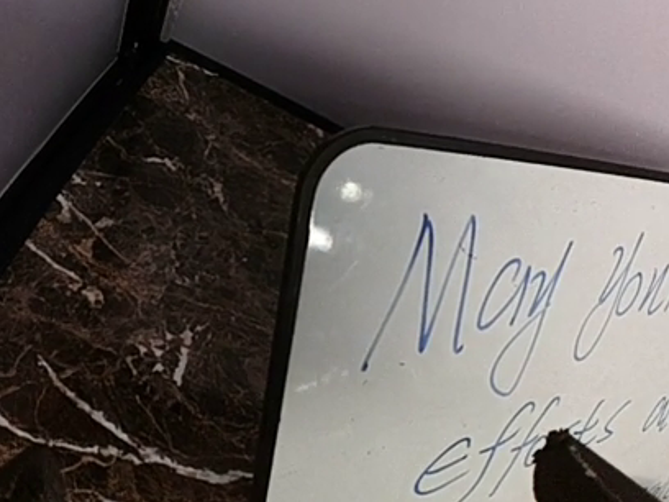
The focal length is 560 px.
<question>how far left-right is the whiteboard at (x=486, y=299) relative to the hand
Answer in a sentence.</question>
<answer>Measured left/right from the fingertips, the whiteboard at (x=486, y=299) sits 7.7 centimeters right.</answer>
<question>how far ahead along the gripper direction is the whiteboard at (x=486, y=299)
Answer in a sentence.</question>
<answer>Measured along the approach axis, the fingertips are short of the whiteboard at (x=486, y=299) by 11.4 centimeters.</answer>
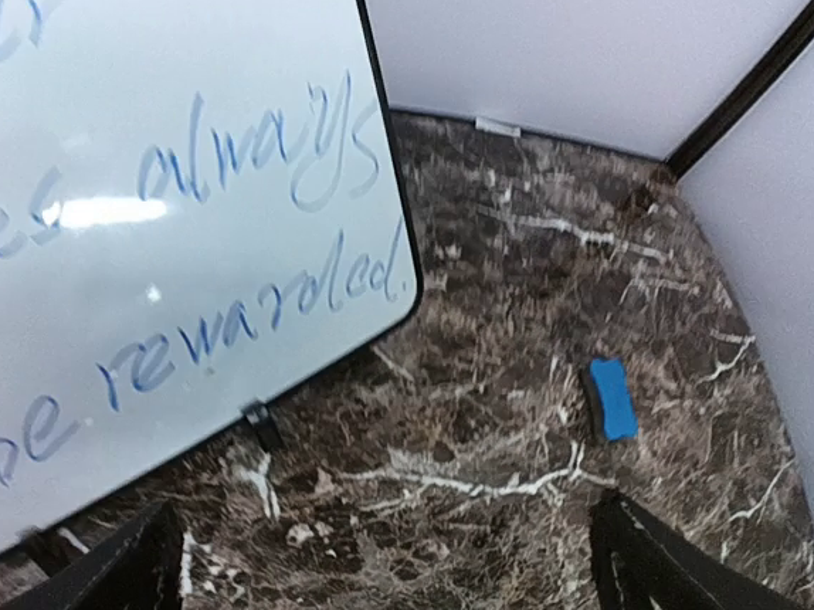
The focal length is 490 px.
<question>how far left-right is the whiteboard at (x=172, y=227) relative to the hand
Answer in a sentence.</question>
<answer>Measured left/right from the fingertips, the whiteboard at (x=172, y=227) sits 10.0 centimeters left.</answer>
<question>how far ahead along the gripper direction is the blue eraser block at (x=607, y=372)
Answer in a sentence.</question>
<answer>Measured along the approach axis, the fingertips are short of the blue eraser block at (x=607, y=372) by 22.9 centimeters.</answer>
